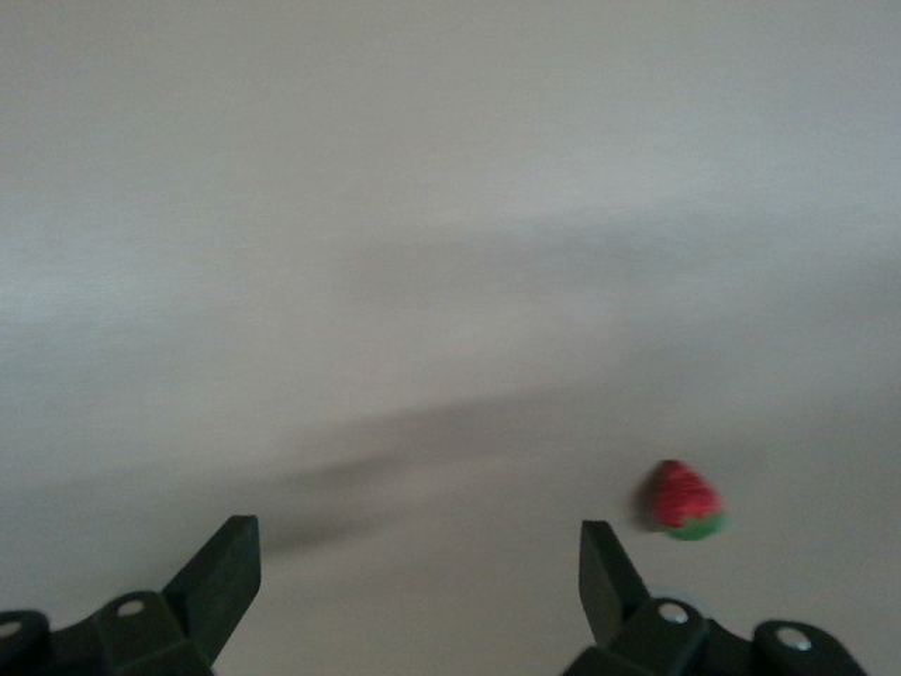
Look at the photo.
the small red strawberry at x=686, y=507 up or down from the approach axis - down
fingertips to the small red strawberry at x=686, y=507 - 15.0 centimetres
